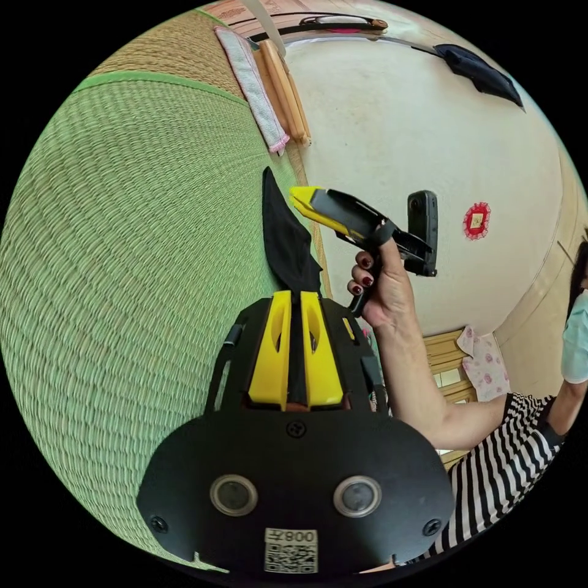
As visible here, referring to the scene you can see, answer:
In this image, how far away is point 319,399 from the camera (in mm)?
61

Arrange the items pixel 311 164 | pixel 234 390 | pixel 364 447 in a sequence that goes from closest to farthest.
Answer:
pixel 364 447, pixel 234 390, pixel 311 164

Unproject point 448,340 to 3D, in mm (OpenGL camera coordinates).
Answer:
(1833, -485, -1566)

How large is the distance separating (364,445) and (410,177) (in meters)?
0.953

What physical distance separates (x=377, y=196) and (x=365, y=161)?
187 mm

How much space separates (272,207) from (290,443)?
262mm

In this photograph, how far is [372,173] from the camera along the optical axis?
608mm

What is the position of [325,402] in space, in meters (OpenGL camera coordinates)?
(0.012, -0.041, -0.061)

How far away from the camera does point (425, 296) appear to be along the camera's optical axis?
4.084 feet

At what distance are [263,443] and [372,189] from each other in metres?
0.923

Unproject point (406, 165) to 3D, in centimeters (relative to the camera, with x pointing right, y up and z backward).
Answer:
(48.7, 59.3, -52.8)

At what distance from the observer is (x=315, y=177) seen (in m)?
0.663

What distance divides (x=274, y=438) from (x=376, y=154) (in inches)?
34.94

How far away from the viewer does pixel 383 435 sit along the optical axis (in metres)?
0.043

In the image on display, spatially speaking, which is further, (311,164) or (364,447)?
(311,164)

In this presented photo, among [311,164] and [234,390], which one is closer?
[234,390]

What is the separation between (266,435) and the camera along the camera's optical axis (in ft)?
0.147

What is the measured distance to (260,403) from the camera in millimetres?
61

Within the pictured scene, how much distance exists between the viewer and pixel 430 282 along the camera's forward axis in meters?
1.115

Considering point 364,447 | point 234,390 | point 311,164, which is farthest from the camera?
point 311,164

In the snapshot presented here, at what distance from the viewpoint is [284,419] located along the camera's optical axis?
50 millimetres

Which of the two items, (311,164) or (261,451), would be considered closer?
(261,451)
